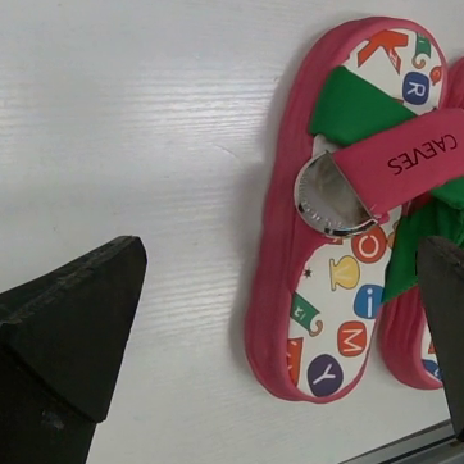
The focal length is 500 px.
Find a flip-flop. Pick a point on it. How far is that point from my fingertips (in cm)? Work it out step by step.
Where the fingertips would meet: at (278, 246), depth ≈ 14.9 cm
Flip-flop: at (364, 145), depth ≈ 28.0 cm
Ahead = object depth - fingertip depth = 28.0 - 14.9 = 13.1 cm
Right of the fingertips ≈ 4.3 cm
Down from the fingertips ≈ -4.2 cm
Straight-line distance = sqrt(ahead^2 + right^2 + down^2) = sqrt(13.1^2 + 4.3^2 + (-4.2)^2) = 14.4 cm
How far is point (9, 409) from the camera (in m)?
0.082
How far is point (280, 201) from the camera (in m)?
0.305
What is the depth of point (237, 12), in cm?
30.4
